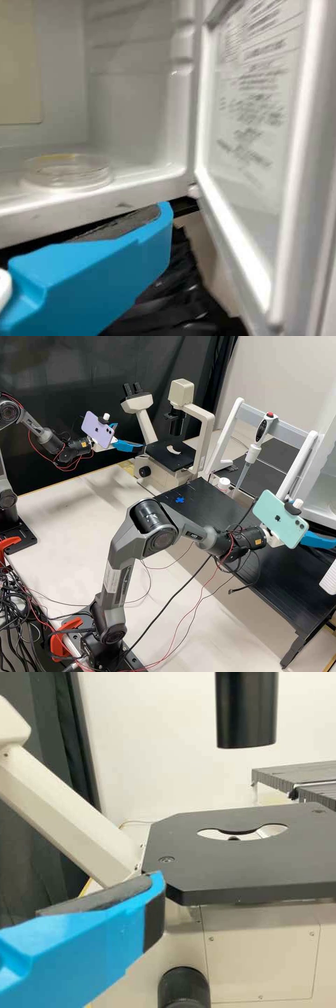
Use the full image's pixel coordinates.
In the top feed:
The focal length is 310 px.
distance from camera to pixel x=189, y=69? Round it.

0.38m

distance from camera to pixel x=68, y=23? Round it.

0.51m

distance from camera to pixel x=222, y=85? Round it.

0.31m

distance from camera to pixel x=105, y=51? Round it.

0.49m

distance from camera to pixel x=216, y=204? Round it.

0.30m

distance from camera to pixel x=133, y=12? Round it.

0.43m

